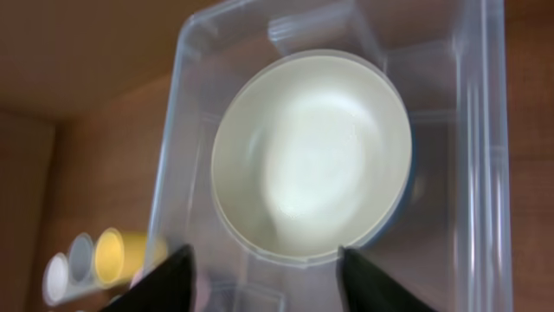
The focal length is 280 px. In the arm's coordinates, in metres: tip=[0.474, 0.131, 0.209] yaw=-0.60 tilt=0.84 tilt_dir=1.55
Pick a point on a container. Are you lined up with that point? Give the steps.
Container: at (431, 40)
Spot straight below the gripper: (391, 236)
Error right in the picture ≈ 0.059 m
Error up in the picture ≈ 0.200 m
Picture right, in the arm's axes = (cos(yaw), sin(yaw)) = (cos(-0.60), sin(-0.60)) = (0.825, -0.565)
Picture up, in the arm's axes = (-sin(yaw), cos(yaw)) = (0.565, 0.825)
Move = error right × picture right + error up × picture up = 0.059 × (0.825, -0.565) + 0.200 × (0.565, 0.825) = (0.162, 0.132) m
New position = tip + move = (0.474, 0.131) + (0.162, 0.132) = (0.636, 0.263) m
Length of the move = √(0.162² + 0.132²) = 0.209 m
Lined up (within 0.02 m)? 0.209 ≥ 0.02, so no
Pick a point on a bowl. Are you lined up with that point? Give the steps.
Bowl: at (312, 151)
Spot straight below the gripper: (391, 236)
Error right in the picture ≈ -0.068 m
Error up in the picture ≈ 0.088 m
Picture right, in the arm's axes = (cos(yaw), sin(yaw)) = (cos(-0.60), sin(-0.60)) = (0.825, -0.565)
Picture up, in the arm's axes = (-sin(yaw), cos(yaw)) = (0.565, 0.825)
Move = error right × picture right + error up × picture up = -0.068 × (0.825, -0.565) + 0.088 × (0.565, 0.825) = (-0.006, 0.111) m
New position = tip + move = (0.474, 0.131) + (-0.006, 0.111) = (0.468, 0.242) m
Length of the move = √((-0.006)² + 0.111²) = 0.111 m
Lined up (within 0.02 m)? 0.111 ≥ 0.02, so no
